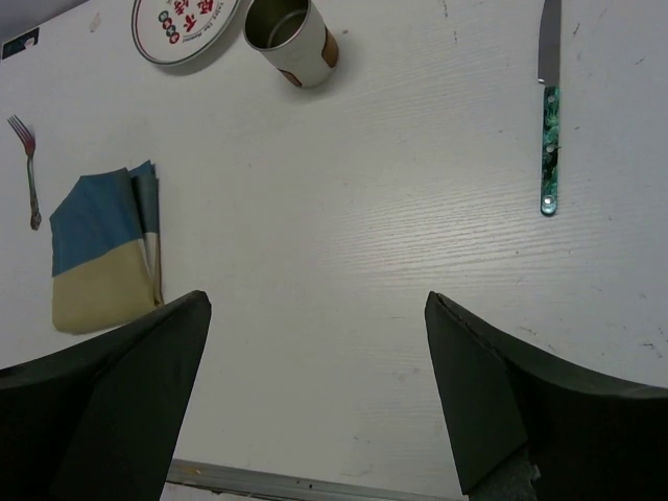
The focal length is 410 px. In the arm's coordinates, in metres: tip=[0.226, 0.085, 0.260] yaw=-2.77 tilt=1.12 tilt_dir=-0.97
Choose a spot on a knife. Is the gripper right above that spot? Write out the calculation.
Knife: at (550, 125)
Spot straight below the gripper: (442, 321)
Offset right in the picture ≈ 0.101 m
Offset up in the picture ≈ 0.167 m
Picture right, in the arm's axes = (cos(yaw), sin(yaw)) = (cos(-2.77), sin(-2.77)) = (-0.932, -0.363)
Picture up, in the arm's axes = (-sin(yaw), cos(yaw)) = (0.363, -0.932)
Move = offset right × picture right + offset up × picture up = 0.101 × (-0.932, -0.363) + 0.167 × (0.363, -0.932) = (-0.034, -0.192) m
Target = tip + move = (0.226, 0.085) + (-0.034, -0.192) = (0.192, -0.107) m
Distance to move = √((-0.034)² + (-0.192)²) = 0.195 m
Lined up (within 0.02 m)? 0.195 ≥ 0.02, so no
